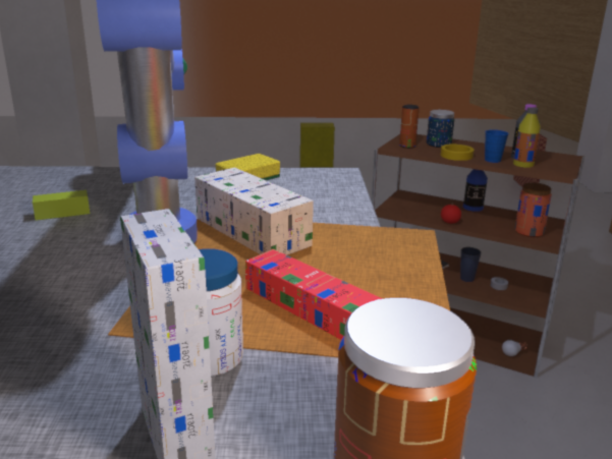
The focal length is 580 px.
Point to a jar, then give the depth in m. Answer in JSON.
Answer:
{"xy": [402, 408], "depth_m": 0.346}

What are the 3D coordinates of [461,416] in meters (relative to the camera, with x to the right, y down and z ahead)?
(0.096, 0.116, 0.363)

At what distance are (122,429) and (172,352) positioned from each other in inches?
5.59

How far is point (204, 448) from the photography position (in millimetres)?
422

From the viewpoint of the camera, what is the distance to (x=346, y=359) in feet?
1.220

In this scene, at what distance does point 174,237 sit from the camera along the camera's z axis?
1.275ft

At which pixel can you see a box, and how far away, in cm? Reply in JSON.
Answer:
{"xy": [171, 343], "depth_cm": 37.6}

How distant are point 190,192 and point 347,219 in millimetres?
282

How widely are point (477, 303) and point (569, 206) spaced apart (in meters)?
0.745

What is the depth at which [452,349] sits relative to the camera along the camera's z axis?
356 mm

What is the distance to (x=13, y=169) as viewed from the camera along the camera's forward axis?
1082 millimetres

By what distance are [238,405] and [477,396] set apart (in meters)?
1.456

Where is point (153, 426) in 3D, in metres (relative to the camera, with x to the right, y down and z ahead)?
(-0.116, 0.150, 0.440)

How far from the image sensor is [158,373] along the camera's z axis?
1.247 feet

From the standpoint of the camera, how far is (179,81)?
0.940 metres

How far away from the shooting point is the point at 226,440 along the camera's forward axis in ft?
1.535
